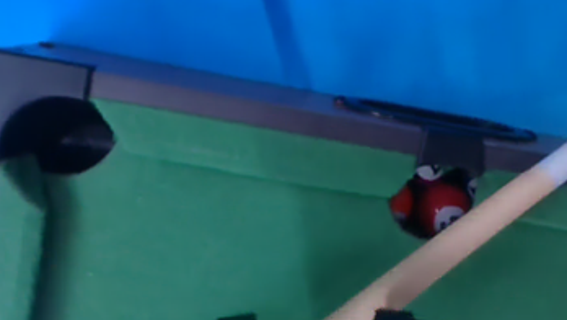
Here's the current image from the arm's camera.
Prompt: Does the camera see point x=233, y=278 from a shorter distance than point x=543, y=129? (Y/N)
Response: Y

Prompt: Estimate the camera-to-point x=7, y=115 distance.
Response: Roughly 26.6 cm from the viewpoint.

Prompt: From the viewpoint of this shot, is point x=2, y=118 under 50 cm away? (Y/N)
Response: Y

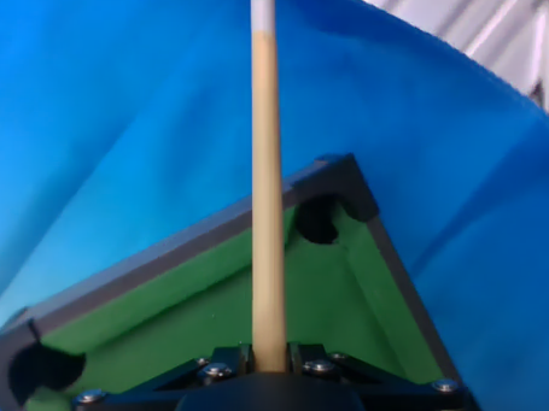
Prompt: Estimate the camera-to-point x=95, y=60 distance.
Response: Roughly 35.0 cm from the viewpoint.

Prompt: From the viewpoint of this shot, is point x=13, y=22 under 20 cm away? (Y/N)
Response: N

